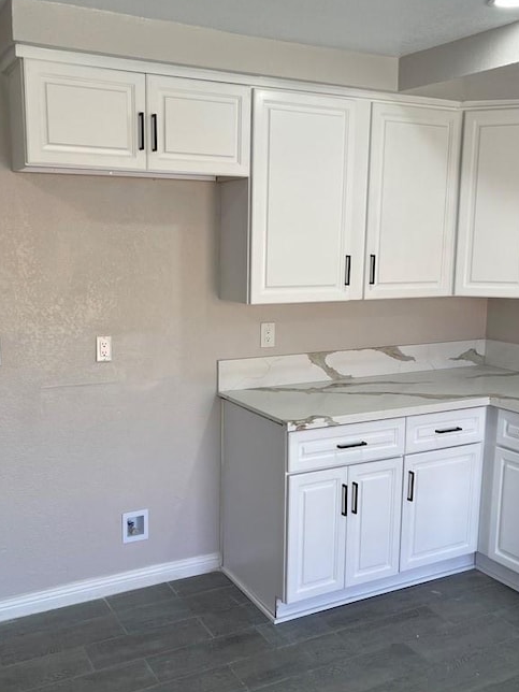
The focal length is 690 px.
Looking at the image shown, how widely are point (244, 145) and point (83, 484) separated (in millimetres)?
1622

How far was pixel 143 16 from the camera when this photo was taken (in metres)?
2.51

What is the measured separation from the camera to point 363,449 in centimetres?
298

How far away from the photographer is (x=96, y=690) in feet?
8.14

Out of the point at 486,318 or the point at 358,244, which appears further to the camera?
the point at 486,318

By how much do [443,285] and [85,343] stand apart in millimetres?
1793

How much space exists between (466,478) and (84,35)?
253 centimetres

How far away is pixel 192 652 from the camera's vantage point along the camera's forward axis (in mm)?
2724

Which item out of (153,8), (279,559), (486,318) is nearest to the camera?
(153,8)

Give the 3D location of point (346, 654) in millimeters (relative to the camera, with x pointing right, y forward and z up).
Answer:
(344, 2737, -1225)

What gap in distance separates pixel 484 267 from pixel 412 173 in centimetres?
61

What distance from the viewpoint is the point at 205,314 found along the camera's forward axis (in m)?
3.20

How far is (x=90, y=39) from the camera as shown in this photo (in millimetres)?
2450

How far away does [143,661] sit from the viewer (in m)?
2.66

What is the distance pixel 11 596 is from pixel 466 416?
220 centimetres

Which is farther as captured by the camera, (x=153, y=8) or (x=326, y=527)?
(x=326, y=527)

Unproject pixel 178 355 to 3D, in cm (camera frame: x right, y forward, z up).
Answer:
(-37, 316, -4)

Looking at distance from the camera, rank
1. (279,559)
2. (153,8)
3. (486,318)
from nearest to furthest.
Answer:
(153,8)
(279,559)
(486,318)

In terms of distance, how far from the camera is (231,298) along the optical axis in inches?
123

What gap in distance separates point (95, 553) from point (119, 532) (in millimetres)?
143

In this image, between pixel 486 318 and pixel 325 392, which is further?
pixel 486 318

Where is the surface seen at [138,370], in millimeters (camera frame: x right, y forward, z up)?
(-547, 3065, -109)

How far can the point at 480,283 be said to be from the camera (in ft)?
11.5
